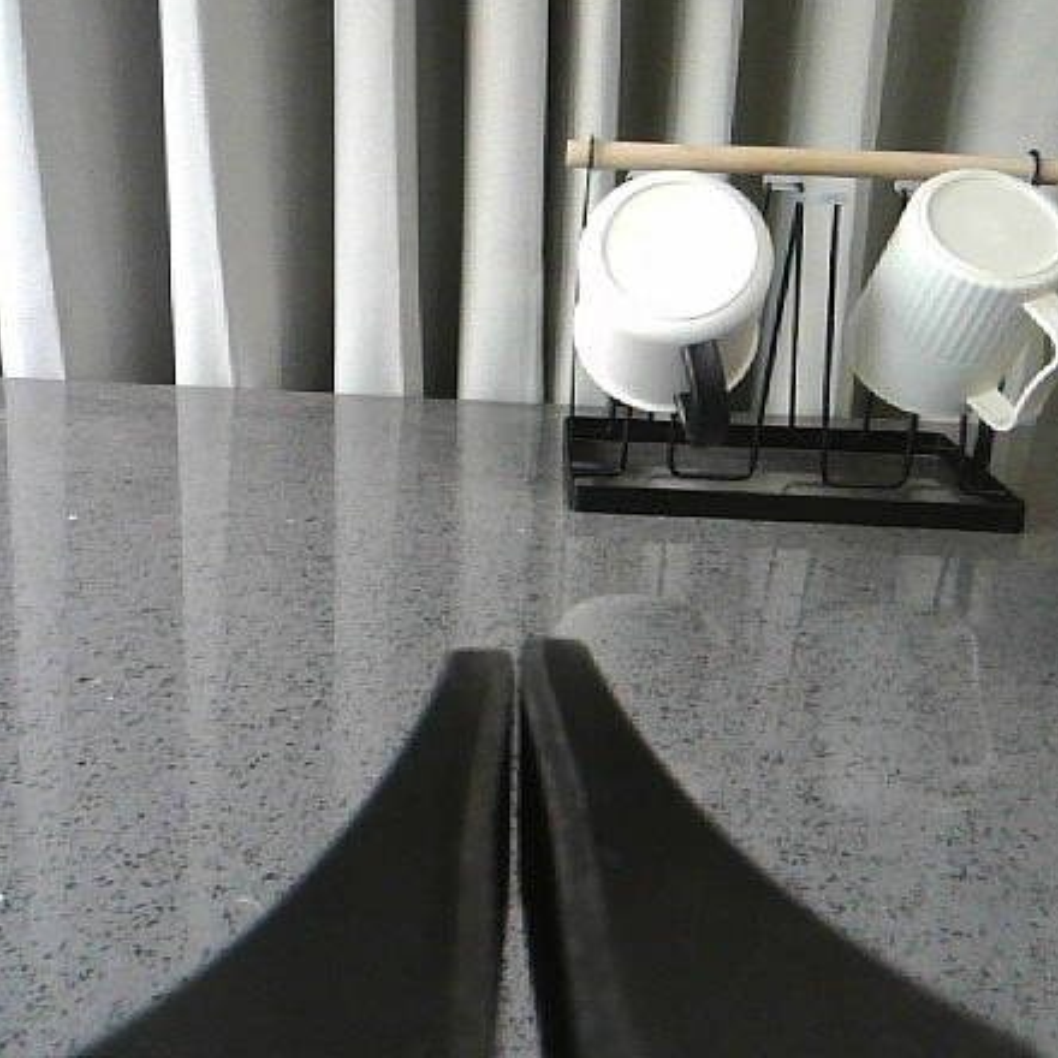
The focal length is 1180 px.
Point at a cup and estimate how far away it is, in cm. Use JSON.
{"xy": [977, 258], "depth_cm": 51.6}
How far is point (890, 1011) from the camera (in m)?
0.061
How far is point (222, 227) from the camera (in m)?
0.745
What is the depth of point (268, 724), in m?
0.380
